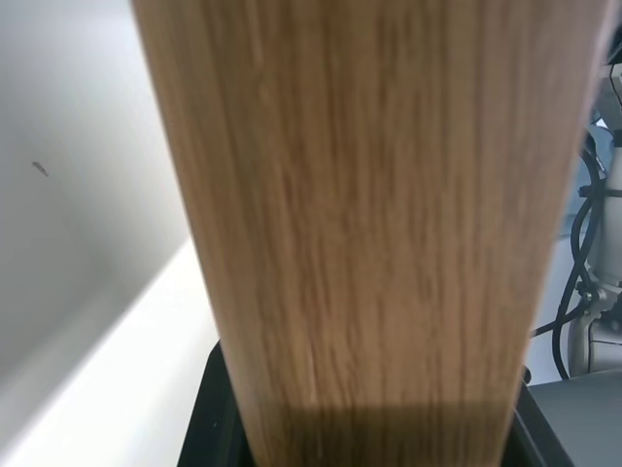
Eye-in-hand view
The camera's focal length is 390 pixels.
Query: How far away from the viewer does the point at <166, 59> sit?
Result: About 0.038 metres
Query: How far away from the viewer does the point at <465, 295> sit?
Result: About 0.047 metres
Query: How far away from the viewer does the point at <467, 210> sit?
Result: About 0.043 metres
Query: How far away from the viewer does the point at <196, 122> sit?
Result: About 0.040 metres
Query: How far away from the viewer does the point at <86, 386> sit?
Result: About 0.167 metres
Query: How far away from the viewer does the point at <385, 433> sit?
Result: About 0.057 metres
